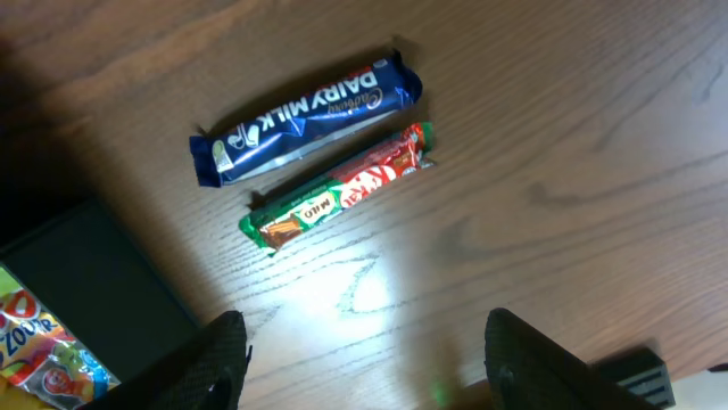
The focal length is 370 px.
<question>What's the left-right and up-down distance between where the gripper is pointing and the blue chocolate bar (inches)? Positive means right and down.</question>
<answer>[-0.9, -1.1]</answer>
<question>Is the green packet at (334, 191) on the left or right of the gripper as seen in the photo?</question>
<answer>left</answer>
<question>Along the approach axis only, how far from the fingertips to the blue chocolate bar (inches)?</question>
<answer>5.7</answer>
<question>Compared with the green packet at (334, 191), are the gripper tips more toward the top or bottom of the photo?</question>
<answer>bottom</answer>
